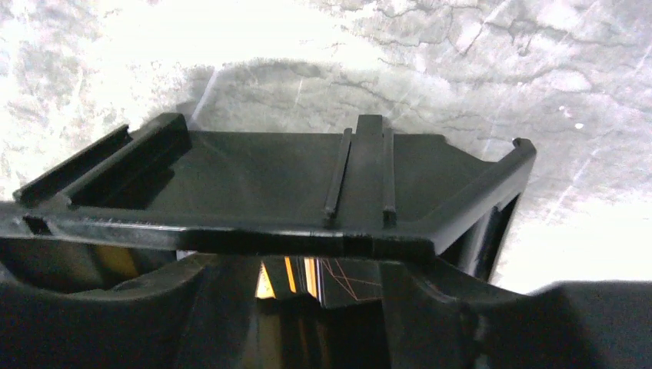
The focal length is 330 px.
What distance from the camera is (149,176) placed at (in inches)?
4.73

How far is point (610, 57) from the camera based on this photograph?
4.69 inches

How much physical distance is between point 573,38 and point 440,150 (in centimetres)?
6.0

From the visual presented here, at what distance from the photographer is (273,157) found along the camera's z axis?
132mm

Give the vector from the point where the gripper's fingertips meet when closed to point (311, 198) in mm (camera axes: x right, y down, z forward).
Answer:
(-1, -14, -46)

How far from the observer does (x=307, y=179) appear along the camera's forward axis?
11.5cm

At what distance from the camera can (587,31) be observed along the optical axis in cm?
11.6

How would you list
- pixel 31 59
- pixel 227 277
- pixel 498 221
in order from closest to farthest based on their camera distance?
pixel 227 277 → pixel 498 221 → pixel 31 59

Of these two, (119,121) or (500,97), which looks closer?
(500,97)

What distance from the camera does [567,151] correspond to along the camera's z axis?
14.0 centimetres

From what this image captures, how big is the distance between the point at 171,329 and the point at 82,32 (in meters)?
0.14

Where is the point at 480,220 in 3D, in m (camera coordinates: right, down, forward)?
(0.051, 0.013, 0.113)

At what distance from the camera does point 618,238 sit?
0.16 metres

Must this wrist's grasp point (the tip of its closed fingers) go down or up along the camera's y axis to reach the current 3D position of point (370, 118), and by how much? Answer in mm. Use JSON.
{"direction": "up", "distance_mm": 46}

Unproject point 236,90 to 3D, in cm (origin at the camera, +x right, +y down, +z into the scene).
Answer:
(-4.2, -4.1, 14.6)

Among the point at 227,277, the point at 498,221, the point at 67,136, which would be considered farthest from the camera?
the point at 67,136

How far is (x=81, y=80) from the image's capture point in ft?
0.50

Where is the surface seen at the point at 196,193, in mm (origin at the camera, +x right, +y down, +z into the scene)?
(-45, 3, 110)

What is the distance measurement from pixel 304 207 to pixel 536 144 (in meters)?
0.11

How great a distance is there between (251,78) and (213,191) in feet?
0.19

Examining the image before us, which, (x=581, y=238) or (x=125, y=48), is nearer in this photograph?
(x=125, y=48)

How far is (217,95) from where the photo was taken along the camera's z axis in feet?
0.49

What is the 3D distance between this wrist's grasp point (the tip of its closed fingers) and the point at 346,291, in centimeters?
4.5

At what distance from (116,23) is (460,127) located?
0.15m

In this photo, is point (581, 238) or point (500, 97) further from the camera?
point (581, 238)

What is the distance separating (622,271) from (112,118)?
270 millimetres

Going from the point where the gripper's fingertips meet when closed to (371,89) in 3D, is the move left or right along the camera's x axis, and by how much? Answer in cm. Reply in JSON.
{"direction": "right", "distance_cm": 2.2}
